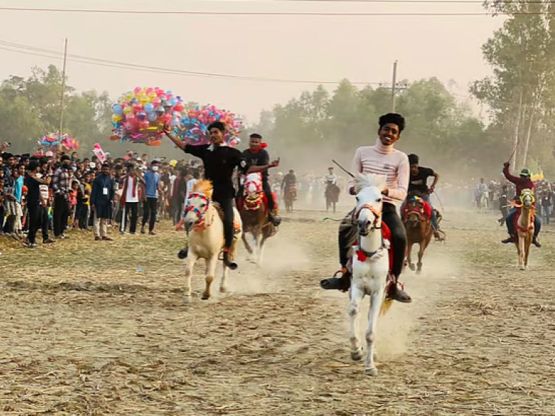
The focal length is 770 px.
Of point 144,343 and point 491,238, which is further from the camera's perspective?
point 491,238

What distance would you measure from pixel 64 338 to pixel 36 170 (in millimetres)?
10170

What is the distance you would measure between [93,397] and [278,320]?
13.5 ft

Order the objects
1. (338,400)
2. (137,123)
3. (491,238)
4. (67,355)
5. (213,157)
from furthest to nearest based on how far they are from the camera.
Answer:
1. (137,123)
2. (491,238)
3. (213,157)
4. (67,355)
5. (338,400)

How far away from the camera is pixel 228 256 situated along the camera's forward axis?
12036mm

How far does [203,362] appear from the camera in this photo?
7759mm

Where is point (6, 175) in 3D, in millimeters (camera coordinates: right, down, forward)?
(-6726, -804, 19225)

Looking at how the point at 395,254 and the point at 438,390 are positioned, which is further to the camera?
the point at 395,254

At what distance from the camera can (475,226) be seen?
36.5m

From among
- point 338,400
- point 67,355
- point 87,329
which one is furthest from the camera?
point 87,329

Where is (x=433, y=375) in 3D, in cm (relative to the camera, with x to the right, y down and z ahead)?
(152, 163, 755)

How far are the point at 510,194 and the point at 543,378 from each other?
44258 millimetres

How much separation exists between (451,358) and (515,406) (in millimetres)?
1768

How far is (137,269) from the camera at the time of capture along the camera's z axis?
15.3 meters

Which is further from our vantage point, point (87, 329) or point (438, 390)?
point (87, 329)

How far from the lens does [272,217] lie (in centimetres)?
1658

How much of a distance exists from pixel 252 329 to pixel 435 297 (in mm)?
4674

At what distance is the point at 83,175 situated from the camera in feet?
80.5

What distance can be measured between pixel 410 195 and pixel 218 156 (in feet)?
16.9

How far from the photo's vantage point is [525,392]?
7.01 meters

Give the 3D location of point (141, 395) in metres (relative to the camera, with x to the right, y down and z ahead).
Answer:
(-1.15, 1.58, 6.53)

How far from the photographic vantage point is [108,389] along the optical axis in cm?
664

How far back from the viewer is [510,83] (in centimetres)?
6360
